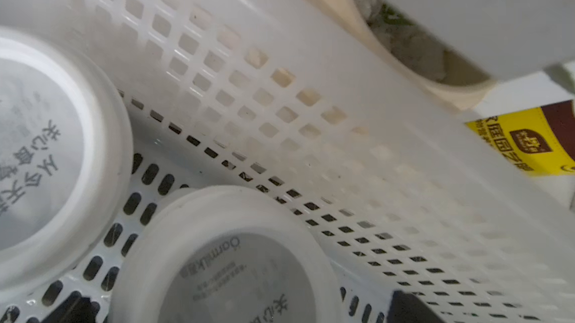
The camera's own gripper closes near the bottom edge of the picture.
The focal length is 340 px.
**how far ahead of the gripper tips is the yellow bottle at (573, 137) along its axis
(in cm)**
7.8

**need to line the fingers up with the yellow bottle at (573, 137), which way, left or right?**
right

